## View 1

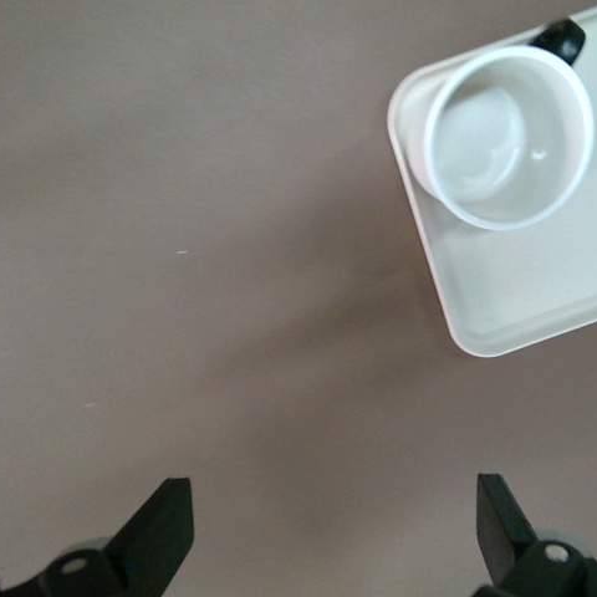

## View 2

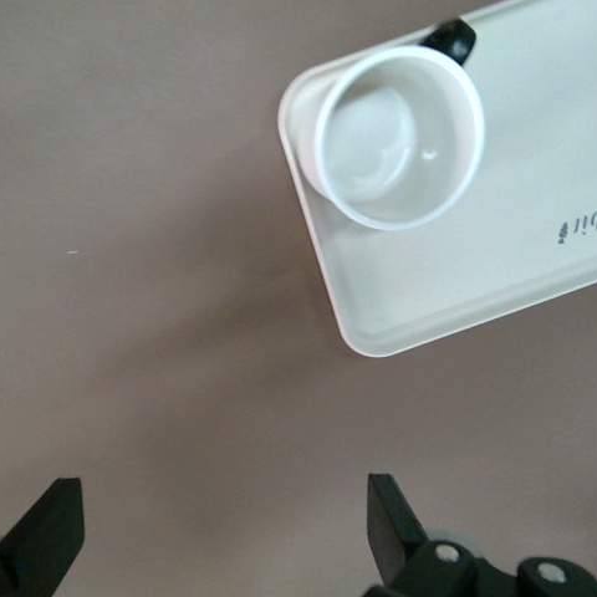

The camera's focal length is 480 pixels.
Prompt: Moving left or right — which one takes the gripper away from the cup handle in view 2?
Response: Left

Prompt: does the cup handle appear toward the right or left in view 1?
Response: Right

